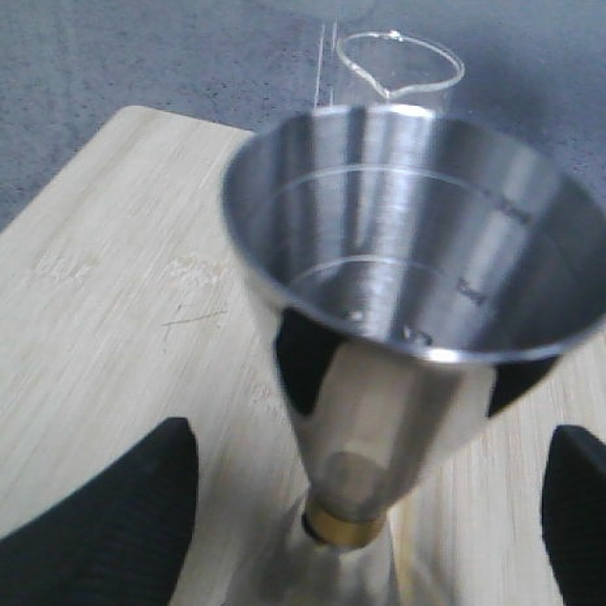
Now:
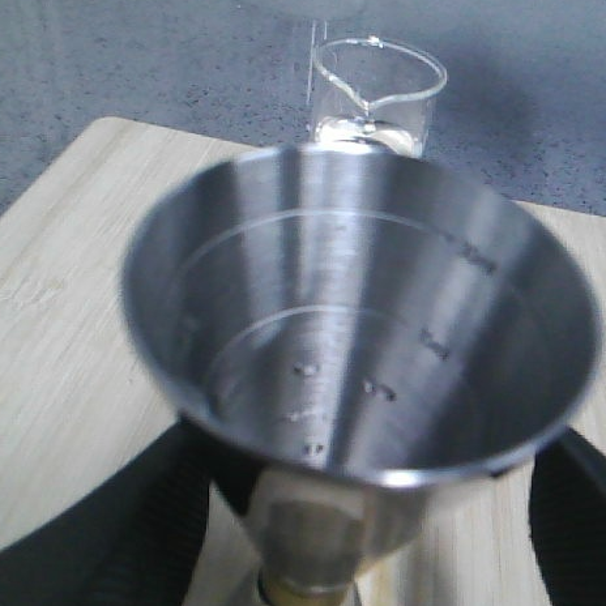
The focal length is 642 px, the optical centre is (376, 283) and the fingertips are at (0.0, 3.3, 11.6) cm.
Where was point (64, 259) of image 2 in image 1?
[97, 237]
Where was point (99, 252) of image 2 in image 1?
[130, 232]
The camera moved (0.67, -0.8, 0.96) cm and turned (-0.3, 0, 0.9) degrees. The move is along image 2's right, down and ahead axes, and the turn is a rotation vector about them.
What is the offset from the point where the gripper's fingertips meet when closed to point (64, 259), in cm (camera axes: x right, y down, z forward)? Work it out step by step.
Match in image 1: (97, 237)
Lens distortion: small
With the camera's turn undone = (97, 237) rotated by (0.3, 0, -0.9) degrees = (96, 238)
Parallax in x = 96 - 64 = 32 px
Pixels from centre = 96 - 376 = -280 px
Depth = (focal length × move right - pixels from centre × move ahead) / parallax = (642 × 0.67 - (-280) × 0.96) / 32 = (430.14 - (-268.8)) / 32 = 698.94 / 32 = 21.8 cm
Right of the camera = (x - centre x) × depth / focal length = (64 - 376) × 21.8 / 642 = -10.6 cm
Down from the camera = (y - centre y) × depth / focal length = (259 - 283) × 21.8 / 642 = -0.8 cm
Offset = (right, down, depth) - fingertips = (-10.6, -0.8, 21.8) - (0.0, 3.3, 11.6) = (-10.6, -4.1, 10.2) cm
If I closed now, would that point be between the fingertips? no
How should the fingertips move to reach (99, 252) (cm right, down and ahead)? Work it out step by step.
Match in image 1: (130, 232)
Lens distortion: small
With the camera's turn undone = (130, 232) rotated by (0.3, 0, -0.9) degrees = (129, 232)
Parallax in x = 129 - 99 = 30 px
Pixels from centre = 129 - 376 = -247 px
Depth = (focal length × move right - pixels from centre × move ahead) / parallax = (642 × 0.67 - (-247) × 0.96) / 30 = (430.14 - (-237.12)) / 30 = 667.26 / 30 = 22.2 cm
Right of the camera = (x - centre x) × depth / focal length = (99 - 376) × 22.2 / 642 = -9.6 cm
Down from the camera = (y - centre y) × depth / focal length = (252 - 283) × 22.2 / 642 = -1.1 cm
Offset = (right, down, depth) - fingertips = (-9.6, -1.1, 22.2) - (0.0, 3.3, 11.6) = (-9.6, -4.4, 10.6) cm
If I closed now, would that point be between the fingertips? no
